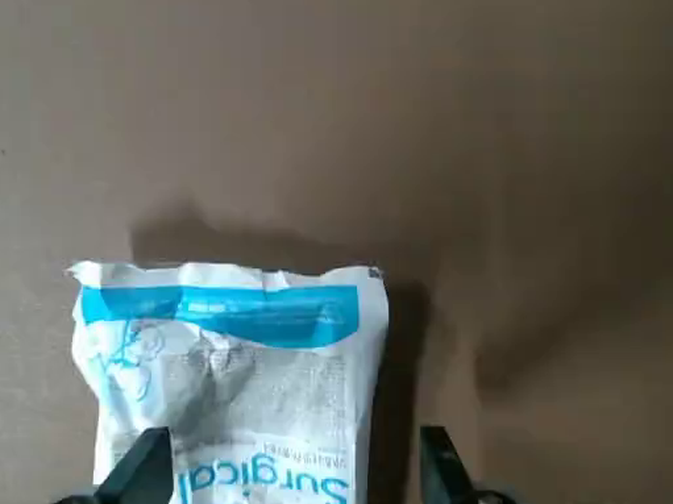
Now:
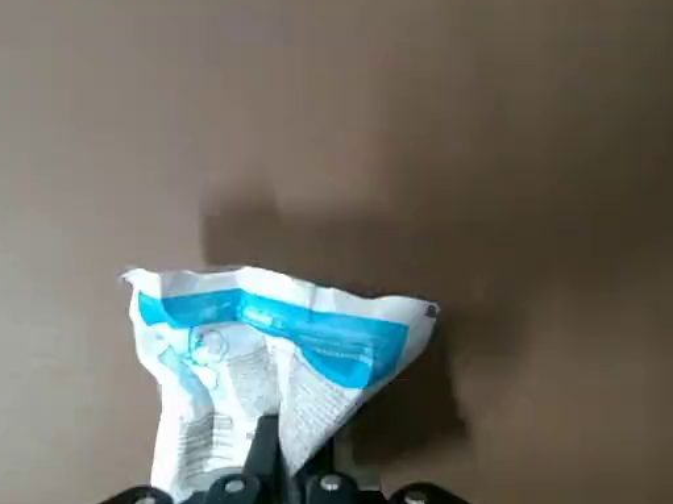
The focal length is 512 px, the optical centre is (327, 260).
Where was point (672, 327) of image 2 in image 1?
[466, 338]
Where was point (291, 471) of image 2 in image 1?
moved
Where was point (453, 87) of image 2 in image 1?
[228, 94]
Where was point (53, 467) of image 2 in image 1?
out of view
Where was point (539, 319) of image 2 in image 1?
hidden
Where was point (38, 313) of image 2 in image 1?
out of view
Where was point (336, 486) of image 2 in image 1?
on the gripper
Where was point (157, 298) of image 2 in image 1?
moved
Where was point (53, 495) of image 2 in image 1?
out of view
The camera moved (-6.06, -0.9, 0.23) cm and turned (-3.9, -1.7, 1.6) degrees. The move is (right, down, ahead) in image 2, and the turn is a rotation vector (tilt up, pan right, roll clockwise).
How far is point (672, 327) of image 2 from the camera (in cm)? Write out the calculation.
Match in image 1: (466, 338)
Lens distortion: small
Without the rotation = (466, 338) rotated by (3.9, 1.7, -1.6) degrees = (483, 299)
Shift in x = 483 - 672 = -189 px
Pixels from centre = 483 - 327 = 156 px
Depth = (focal length × move right - pixels from centre × move ahead) / shift = (512 × (-6.06) - 156 × 0.23) / (-189) = (-3102.72 - 35.88) / (-189) = -3138.6 / (-189) = 16.6 cm
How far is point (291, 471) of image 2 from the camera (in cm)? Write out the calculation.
Match in image 1: it moved, so can't triangulate
Depth ≈ 12.3 cm
